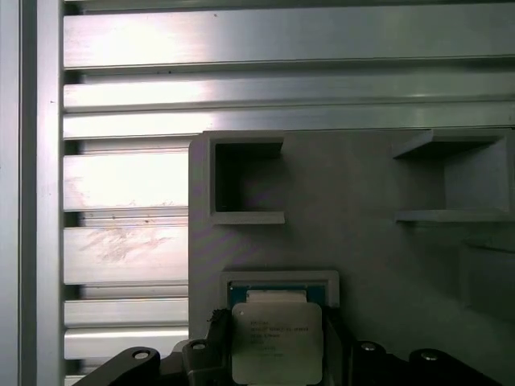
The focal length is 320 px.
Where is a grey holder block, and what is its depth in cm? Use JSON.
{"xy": [472, 157], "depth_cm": 14.5}
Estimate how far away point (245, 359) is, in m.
0.150
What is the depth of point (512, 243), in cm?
16.7
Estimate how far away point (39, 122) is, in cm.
17.6
